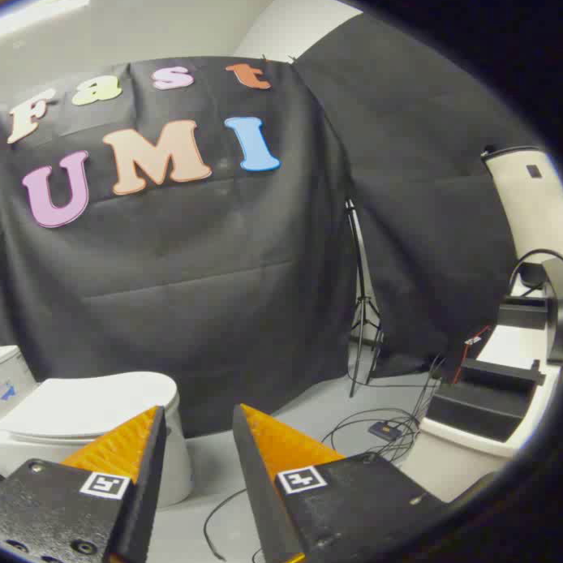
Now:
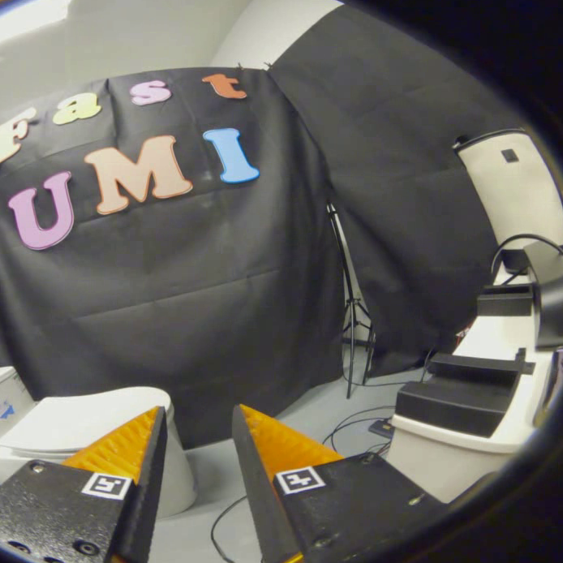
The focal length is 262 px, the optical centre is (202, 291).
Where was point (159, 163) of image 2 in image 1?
[179, 147]
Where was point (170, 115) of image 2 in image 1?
[192, 101]
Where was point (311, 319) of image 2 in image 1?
[321, 313]
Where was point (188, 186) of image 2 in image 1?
[207, 171]
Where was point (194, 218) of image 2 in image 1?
[211, 204]
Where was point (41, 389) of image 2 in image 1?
[45, 370]
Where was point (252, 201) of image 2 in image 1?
[271, 191]
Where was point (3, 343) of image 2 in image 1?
[8, 321]
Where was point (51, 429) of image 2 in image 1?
[52, 413]
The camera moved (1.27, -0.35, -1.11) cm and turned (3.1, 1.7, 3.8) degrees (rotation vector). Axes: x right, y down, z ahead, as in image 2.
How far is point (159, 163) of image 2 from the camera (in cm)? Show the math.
Match in image 1: (179, 147)
Lens distortion: too large to triangulate
Depth ~ 79.4 cm
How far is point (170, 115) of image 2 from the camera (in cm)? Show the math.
Match in image 1: (192, 101)
Lens distortion: too large to triangulate
Depth ~ 81.0 cm
